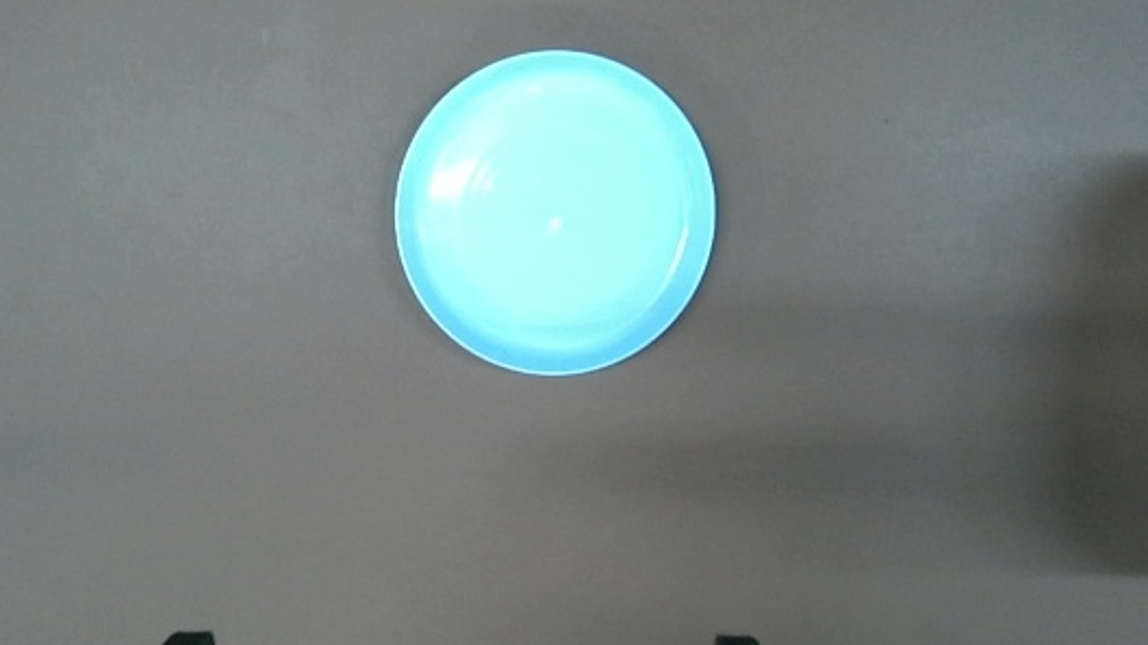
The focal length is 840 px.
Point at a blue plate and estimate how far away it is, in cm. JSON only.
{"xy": [556, 216], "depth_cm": 50.0}
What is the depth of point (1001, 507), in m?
0.521
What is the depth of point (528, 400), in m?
0.525
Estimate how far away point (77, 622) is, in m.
0.564
